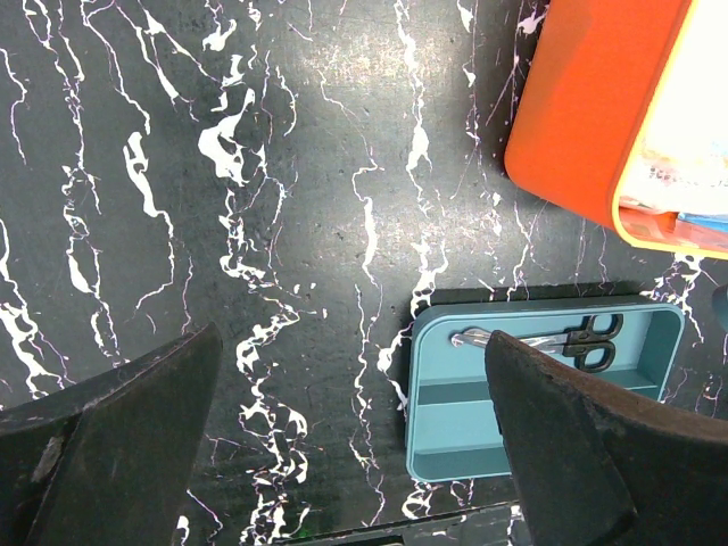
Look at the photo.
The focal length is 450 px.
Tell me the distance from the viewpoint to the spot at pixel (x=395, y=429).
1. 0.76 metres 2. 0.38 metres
2
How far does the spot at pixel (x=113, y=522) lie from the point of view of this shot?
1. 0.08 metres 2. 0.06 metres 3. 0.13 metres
1
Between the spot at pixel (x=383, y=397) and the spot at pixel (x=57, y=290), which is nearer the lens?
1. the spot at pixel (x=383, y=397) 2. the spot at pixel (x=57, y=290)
2
